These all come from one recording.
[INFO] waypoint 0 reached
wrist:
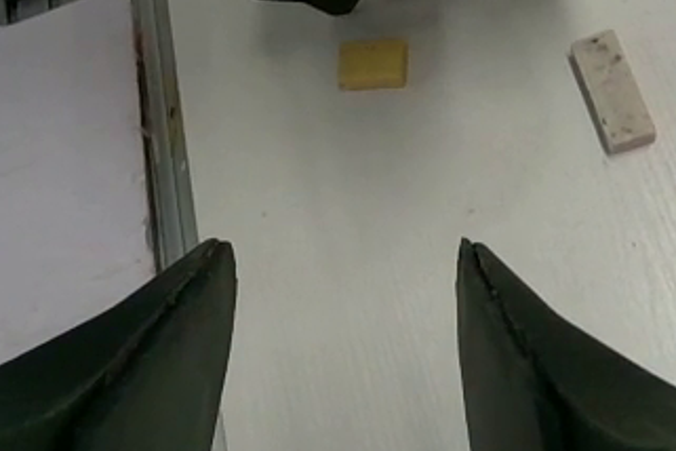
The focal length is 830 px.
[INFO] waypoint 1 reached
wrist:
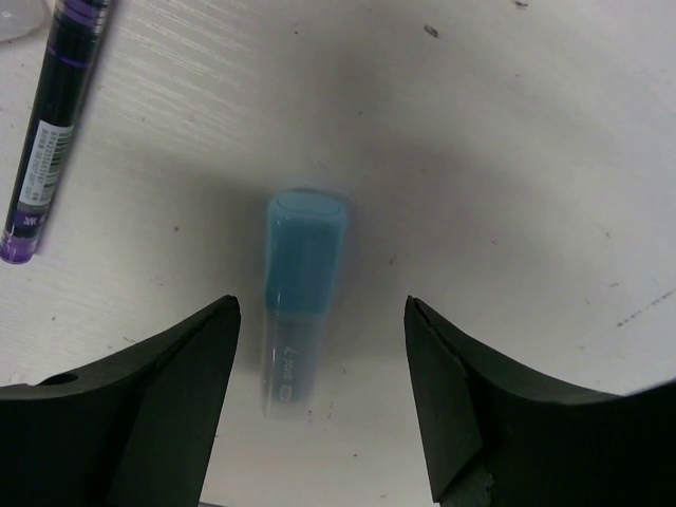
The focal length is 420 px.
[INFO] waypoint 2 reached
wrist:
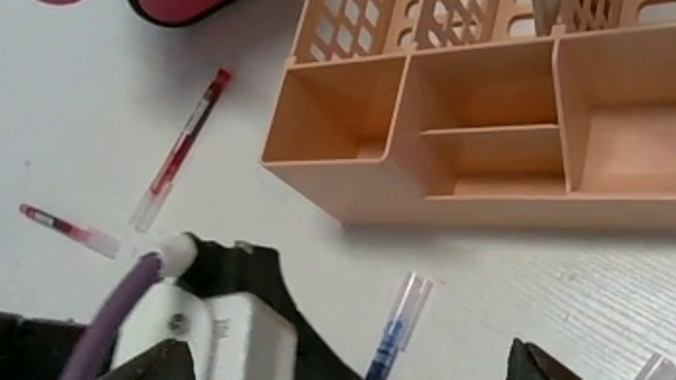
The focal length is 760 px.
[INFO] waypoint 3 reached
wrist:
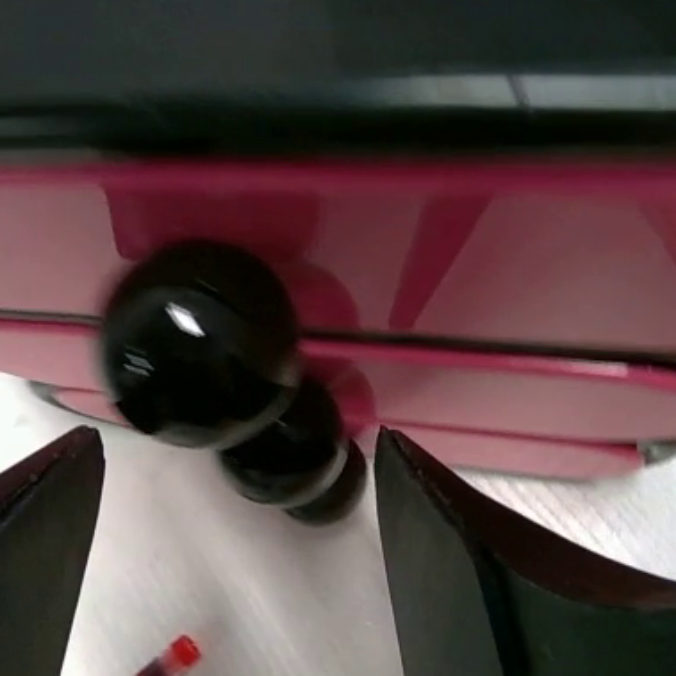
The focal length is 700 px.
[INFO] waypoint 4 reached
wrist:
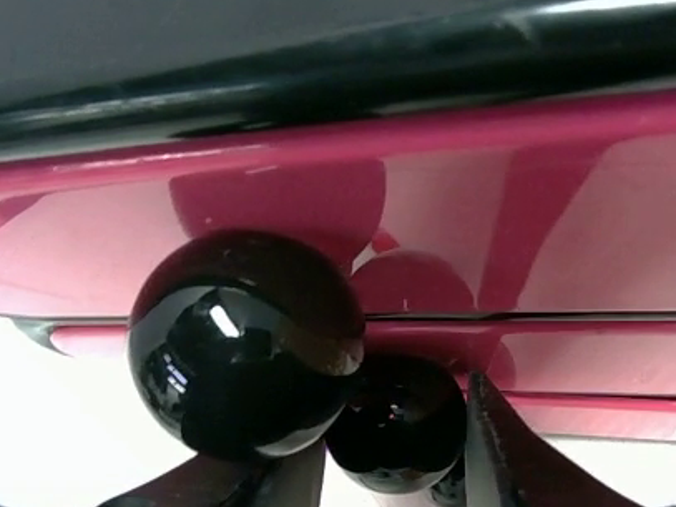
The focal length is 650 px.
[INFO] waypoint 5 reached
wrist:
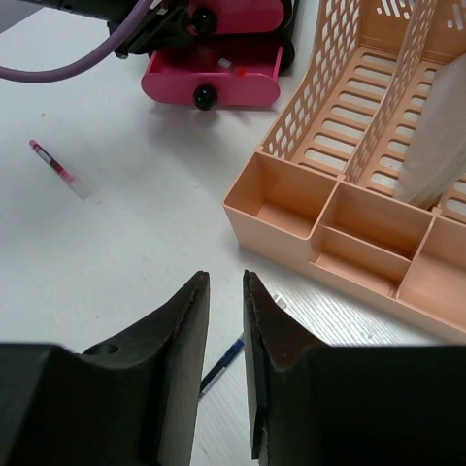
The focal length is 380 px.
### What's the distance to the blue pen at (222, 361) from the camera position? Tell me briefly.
I'd say 0.357 meters.

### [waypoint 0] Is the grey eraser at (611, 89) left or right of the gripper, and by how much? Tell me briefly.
That's 0.107 meters to the right.

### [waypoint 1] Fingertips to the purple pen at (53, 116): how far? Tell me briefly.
0.097 meters from the fingertips.

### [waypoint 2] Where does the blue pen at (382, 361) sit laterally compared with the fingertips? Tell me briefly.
About 0.005 meters to the right.

